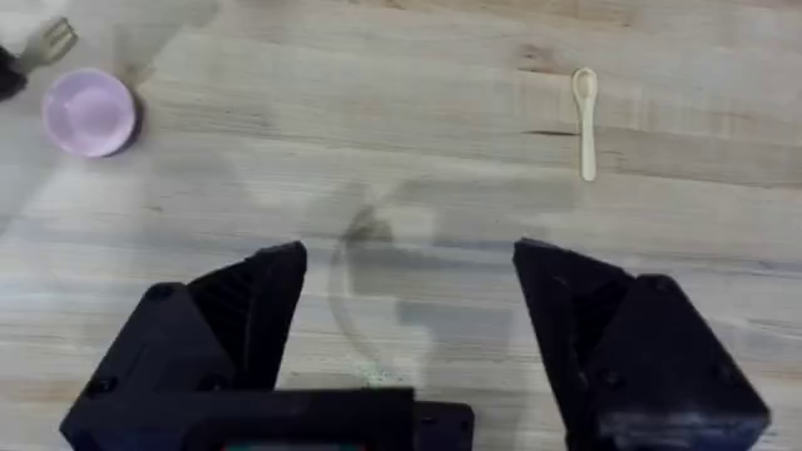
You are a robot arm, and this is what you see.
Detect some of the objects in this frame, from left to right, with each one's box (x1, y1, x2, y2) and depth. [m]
- pink bowl: [43, 69, 137, 158]; 0.415 m
- beige plastic spoon: [571, 68, 598, 182]; 0.453 m

